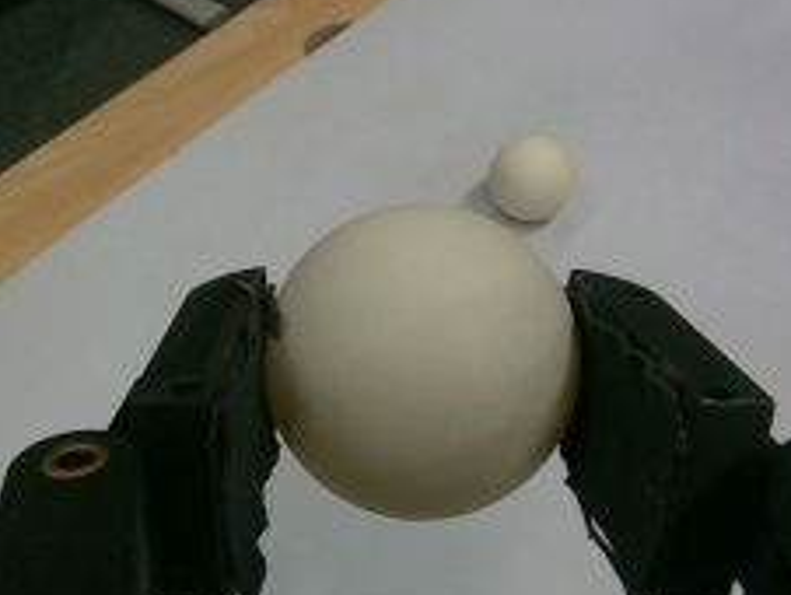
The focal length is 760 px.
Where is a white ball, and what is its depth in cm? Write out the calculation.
Position in the image: (533, 176)
Opposite edges: (503, 147), (562, 207)
Apparent size = √((562 − 503)² + (207 − 147)²) = 84 px
Physical size ≈ 3.8 cm
Depth = focal length × physical size ÷ apparent size = 760 × 3.8 ÷ 84 = 34.4 cm
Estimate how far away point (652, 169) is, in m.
0.379
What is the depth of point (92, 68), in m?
1.581
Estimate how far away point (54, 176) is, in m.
0.448
